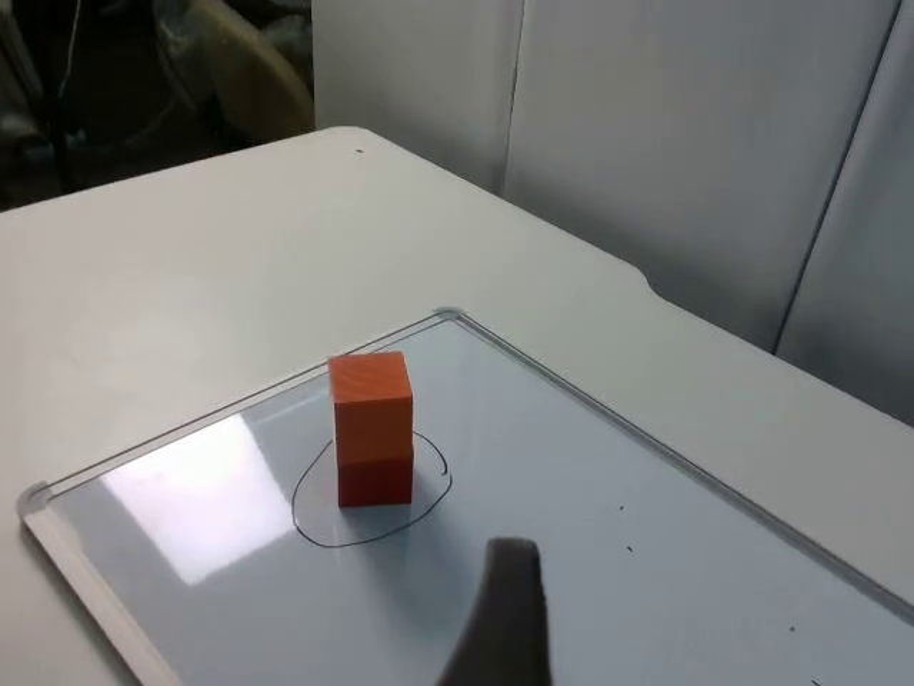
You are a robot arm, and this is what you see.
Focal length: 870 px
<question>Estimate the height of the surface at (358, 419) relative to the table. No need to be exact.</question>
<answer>Its height is 91 mm.</answer>
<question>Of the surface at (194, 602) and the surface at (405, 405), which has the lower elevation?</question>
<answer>It's the surface at (194, 602).</answer>
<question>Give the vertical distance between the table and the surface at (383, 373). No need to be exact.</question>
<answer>Its height is 107 mm.</answer>
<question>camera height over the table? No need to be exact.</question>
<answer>It's 438 mm up.</answer>
